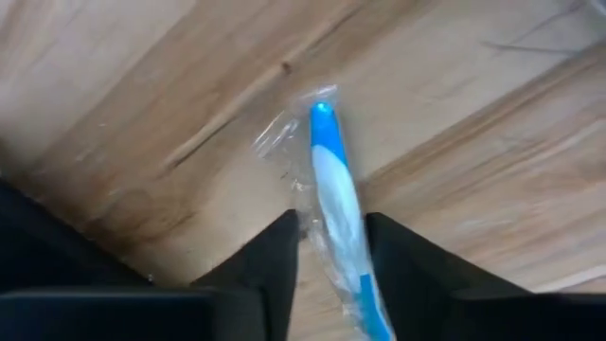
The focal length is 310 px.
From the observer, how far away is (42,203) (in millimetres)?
107

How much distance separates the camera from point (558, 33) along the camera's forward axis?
7.1 cm

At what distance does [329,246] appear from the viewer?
0.095m

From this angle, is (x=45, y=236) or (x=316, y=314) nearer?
(x=45, y=236)

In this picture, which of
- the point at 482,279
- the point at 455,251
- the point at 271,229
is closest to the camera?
the point at 482,279

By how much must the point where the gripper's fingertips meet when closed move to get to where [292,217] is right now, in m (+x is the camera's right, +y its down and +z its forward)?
(-0.014, -0.006, -0.015)

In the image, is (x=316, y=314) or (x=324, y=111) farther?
(x=316, y=314)

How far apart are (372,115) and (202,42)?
0.156ft

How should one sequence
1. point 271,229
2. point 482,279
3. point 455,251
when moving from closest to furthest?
point 482,279 < point 271,229 < point 455,251

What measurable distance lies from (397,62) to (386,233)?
4.5 centimetres

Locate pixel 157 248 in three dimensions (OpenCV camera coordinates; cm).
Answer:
(-5.6, 2.8, 11.6)

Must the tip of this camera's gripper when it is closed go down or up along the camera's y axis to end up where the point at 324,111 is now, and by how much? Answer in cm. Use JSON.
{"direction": "up", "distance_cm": 3.5}

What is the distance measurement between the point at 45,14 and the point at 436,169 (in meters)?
0.110

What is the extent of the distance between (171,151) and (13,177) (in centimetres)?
5.8

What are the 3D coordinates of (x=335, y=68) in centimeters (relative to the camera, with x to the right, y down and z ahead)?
(0.8, -2.7, 7.7)

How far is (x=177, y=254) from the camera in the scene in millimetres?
117

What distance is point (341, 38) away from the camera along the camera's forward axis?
74 mm

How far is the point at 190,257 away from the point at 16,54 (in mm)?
80

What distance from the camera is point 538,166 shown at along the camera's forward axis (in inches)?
3.51

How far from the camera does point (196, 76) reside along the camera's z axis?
0.263 ft

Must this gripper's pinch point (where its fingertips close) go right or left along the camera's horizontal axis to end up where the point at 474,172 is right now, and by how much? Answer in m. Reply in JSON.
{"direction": "right", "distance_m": 0.041}

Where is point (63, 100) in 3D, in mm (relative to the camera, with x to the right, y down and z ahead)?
(-68, -21, 86)

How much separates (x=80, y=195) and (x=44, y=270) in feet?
0.092

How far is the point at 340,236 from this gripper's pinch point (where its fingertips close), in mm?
21

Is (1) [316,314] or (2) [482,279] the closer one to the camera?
(2) [482,279]

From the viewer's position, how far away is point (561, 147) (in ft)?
0.281

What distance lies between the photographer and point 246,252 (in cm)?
7.1
